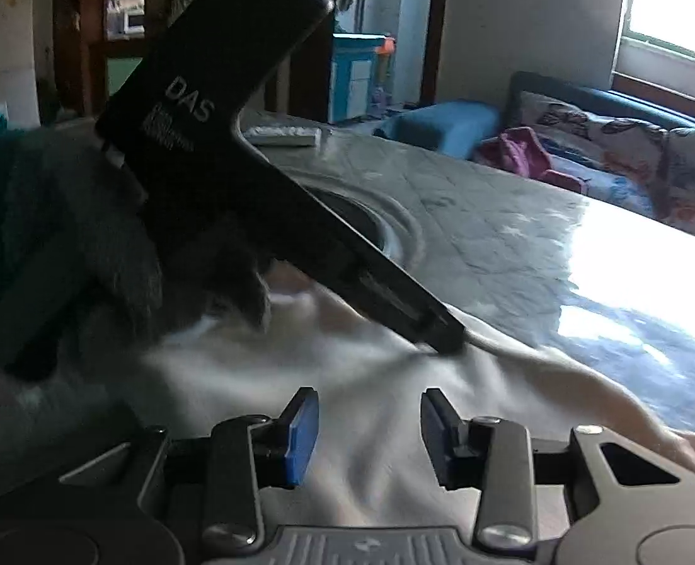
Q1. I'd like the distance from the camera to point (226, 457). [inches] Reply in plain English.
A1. Depth: 3.1 inches.

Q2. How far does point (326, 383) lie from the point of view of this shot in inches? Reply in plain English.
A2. It's about 8.2 inches away.

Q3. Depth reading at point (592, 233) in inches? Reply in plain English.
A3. Around 16.3 inches.

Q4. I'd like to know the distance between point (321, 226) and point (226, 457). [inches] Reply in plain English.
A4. My estimate is 3.3 inches.

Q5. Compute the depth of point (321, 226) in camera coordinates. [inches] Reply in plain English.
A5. About 5.7 inches from the camera.

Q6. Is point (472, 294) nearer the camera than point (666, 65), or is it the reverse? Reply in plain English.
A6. Point (472, 294), it seems.

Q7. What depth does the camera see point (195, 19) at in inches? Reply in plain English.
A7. 4.4 inches, roughly.

